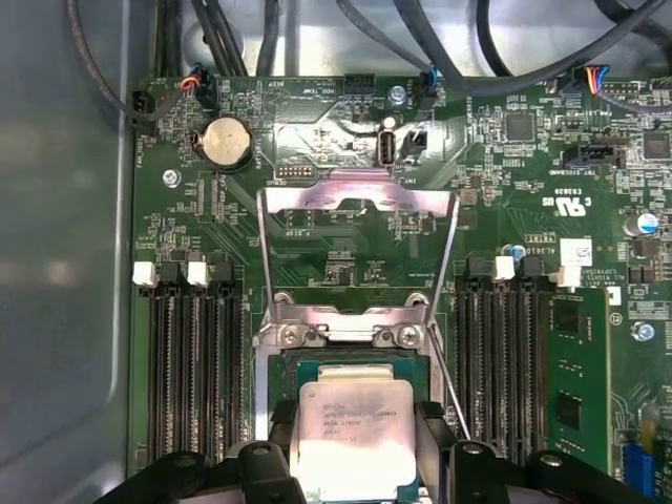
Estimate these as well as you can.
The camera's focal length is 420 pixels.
camera-to-point at (129, 384) distance: 16.9 centimetres
more distant of the point at (562, 190) / the point at (607, 300): The point at (562, 190)
the green motherboard at (495, 168) camera distance: 17.4 centimetres
Euclidean distance the point at (172, 108) to the green motherboard at (495, 168): 13.8 centimetres
the point at (172, 108) z-depth: 17.6 centimetres
